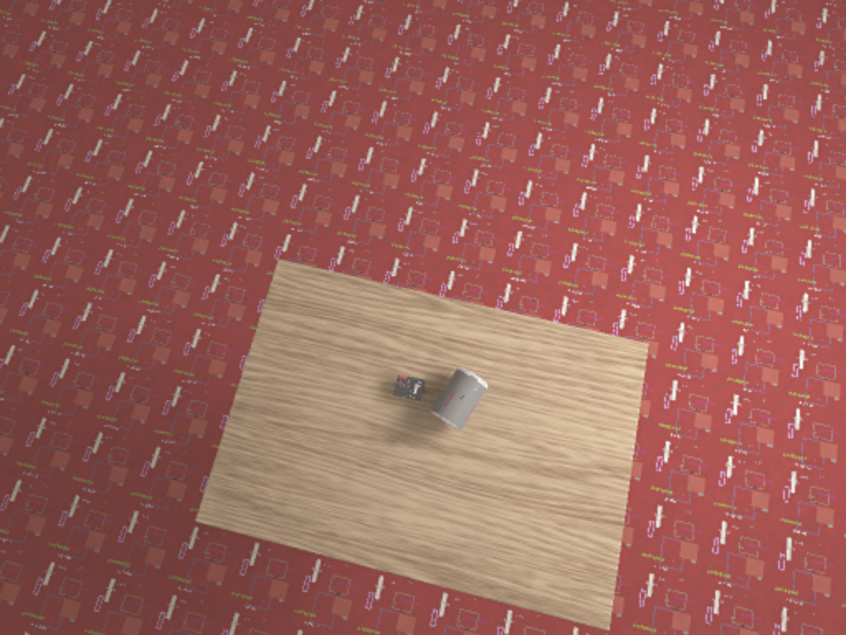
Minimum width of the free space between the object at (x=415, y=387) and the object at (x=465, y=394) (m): 0.026 m
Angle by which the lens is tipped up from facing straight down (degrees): 12 degrees
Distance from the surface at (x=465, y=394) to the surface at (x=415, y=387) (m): 0.111 m
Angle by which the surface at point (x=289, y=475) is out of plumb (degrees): 90 degrees
